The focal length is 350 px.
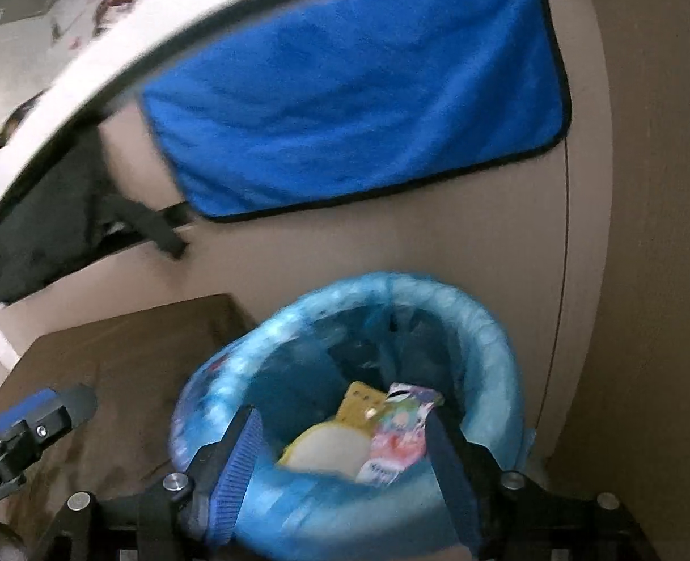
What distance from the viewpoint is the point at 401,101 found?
0.23 meters

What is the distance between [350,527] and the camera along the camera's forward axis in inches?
5.46

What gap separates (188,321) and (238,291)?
6.7 centimetres

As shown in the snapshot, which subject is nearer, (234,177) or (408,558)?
(408,558)

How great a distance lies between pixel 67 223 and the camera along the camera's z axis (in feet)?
1.17

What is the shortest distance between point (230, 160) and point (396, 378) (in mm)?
258

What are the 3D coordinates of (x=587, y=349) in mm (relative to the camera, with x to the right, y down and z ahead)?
(287, 72, 334)

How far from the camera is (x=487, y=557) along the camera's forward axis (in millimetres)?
54

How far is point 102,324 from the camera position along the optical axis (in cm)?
44.6

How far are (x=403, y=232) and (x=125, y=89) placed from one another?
0.32 metres

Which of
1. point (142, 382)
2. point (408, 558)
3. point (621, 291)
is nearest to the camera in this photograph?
point (408, 558)

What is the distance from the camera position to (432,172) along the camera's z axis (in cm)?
25.7

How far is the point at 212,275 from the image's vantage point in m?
0.37

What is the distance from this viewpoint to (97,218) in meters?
0.35

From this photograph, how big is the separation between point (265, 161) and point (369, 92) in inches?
4.03

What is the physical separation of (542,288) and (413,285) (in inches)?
5.46

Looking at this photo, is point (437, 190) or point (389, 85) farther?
point (437, 190)

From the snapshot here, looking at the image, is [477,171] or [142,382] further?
[142,382]

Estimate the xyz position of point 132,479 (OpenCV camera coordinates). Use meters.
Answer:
(-0.165, 0.147, 0.198)

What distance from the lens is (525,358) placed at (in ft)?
1.17

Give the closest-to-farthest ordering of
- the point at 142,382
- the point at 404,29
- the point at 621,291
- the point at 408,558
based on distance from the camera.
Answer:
the point at 408,558 → the point at 404,29 → the point at 621,291 → the point at 142,382

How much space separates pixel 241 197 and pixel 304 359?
0.520 ft

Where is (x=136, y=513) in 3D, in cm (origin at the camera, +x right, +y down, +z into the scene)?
(-5.1, 5.4, 5.8)
